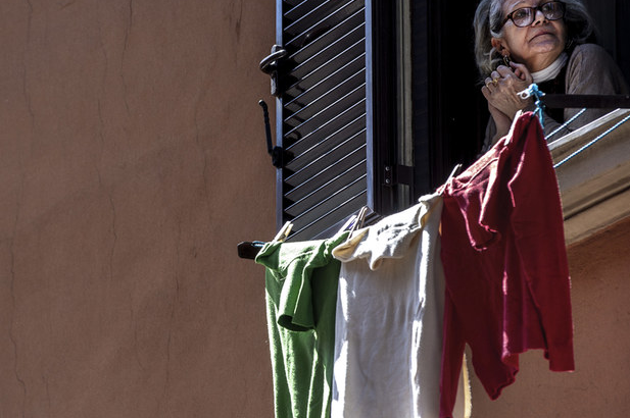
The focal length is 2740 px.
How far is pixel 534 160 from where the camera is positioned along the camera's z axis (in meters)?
5.49

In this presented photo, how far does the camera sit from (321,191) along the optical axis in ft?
24.8

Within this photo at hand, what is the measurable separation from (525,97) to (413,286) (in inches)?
19.8

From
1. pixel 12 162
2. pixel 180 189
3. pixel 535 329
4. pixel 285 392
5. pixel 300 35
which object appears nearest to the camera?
pixel 535 329

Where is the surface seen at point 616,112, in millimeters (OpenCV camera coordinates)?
(673, -216, 6124)

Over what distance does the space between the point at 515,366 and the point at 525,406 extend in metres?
1.47

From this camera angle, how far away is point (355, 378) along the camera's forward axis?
20.1ft

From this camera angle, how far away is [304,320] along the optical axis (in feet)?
21.3

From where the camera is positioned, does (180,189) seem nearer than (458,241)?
No

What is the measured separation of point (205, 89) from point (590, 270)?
3.11m

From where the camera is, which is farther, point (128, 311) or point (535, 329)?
point (128, 311)

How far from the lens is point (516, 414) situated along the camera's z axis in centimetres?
687

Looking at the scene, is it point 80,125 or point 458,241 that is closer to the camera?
point 458,241

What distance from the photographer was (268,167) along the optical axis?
8905 mm

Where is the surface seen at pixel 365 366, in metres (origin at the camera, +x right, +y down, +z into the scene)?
(0.11, 0.35, 6.16)

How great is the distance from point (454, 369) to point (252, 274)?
314 cm

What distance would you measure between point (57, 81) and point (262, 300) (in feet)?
8.49

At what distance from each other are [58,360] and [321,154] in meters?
2.74

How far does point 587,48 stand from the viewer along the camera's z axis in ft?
23.4

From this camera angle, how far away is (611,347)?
6.51m

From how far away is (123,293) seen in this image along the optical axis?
31.9 ft

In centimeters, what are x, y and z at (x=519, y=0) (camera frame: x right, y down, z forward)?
(56, -57, 749)

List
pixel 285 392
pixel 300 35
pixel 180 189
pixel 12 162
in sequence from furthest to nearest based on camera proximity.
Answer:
pixel 12 162, pixel 180 189, pixel 300 35, pixel 285 392
